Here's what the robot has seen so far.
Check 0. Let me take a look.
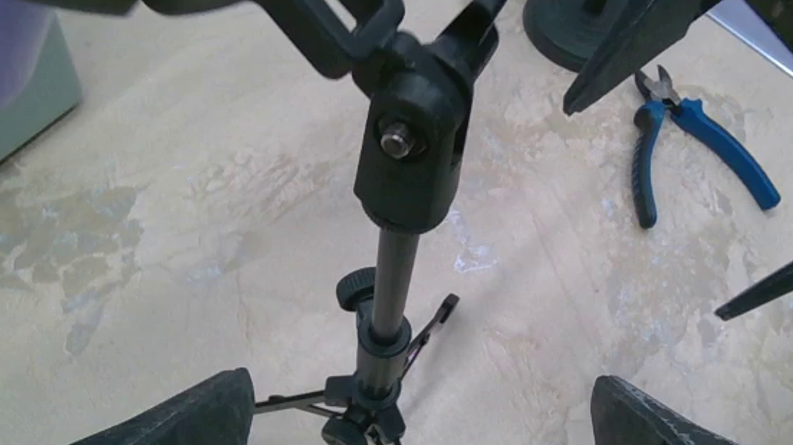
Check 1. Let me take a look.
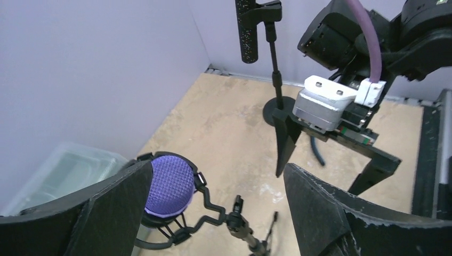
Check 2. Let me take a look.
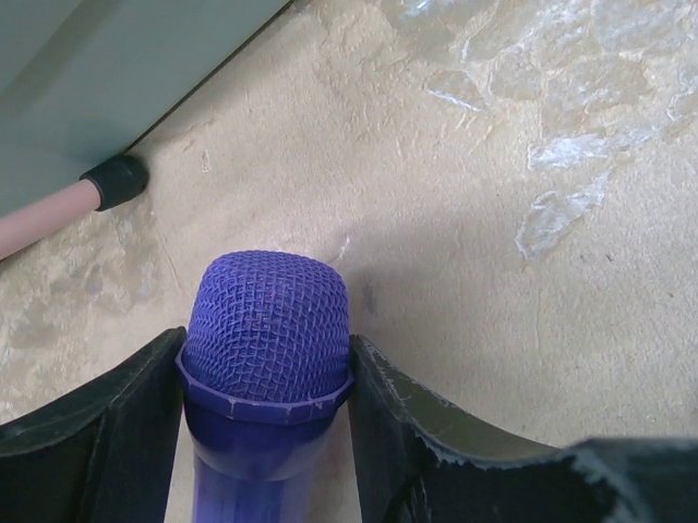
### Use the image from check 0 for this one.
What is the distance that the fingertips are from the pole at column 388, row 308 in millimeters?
about 49 millimeters

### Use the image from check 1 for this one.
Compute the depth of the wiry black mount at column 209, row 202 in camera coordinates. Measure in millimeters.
about 248 millimeters

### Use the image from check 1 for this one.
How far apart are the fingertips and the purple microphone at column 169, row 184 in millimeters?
about 56 millimeters

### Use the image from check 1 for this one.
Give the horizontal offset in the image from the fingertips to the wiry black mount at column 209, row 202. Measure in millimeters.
14 millimeters left

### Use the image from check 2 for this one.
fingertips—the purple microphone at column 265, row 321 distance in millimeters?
about 31 millimeters

